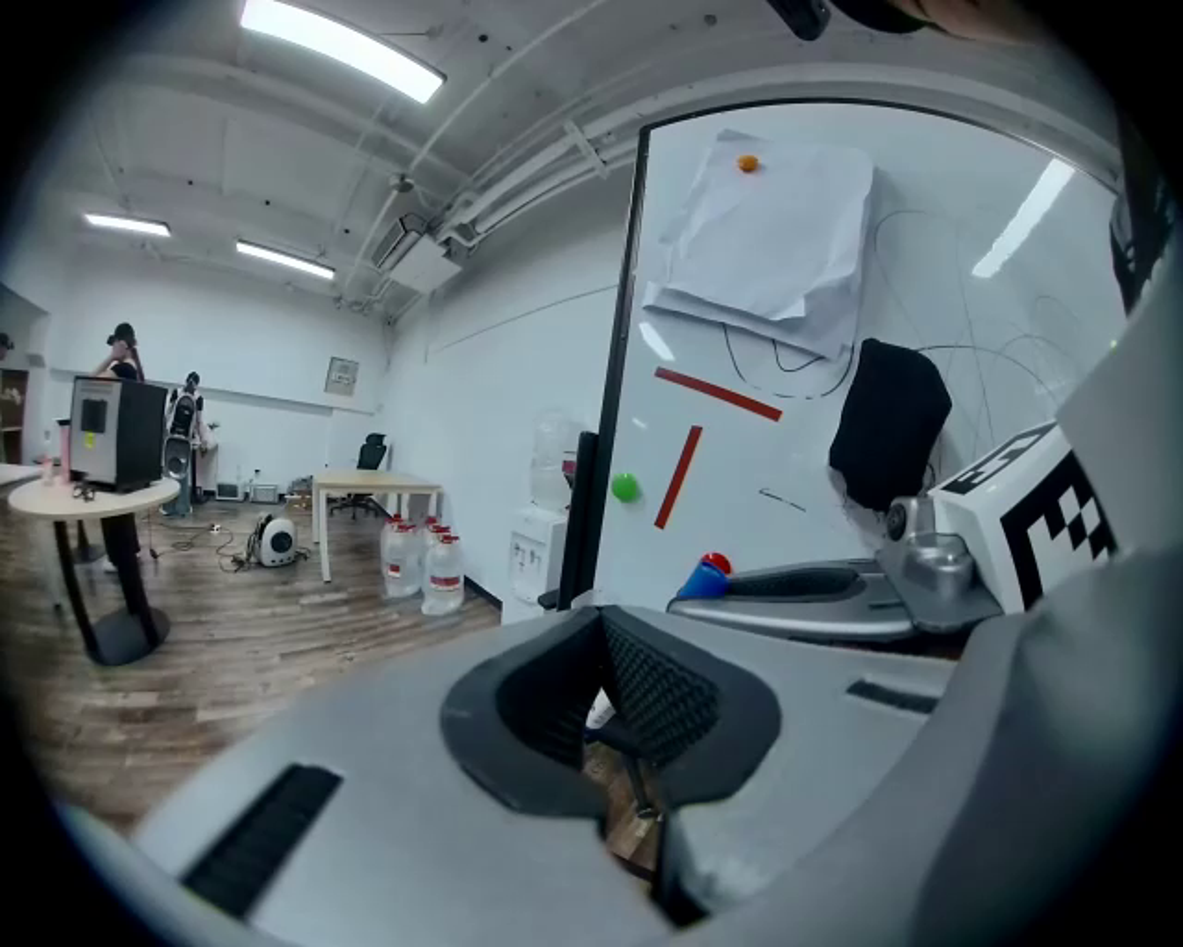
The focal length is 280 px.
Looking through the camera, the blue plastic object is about 12.6cm away.
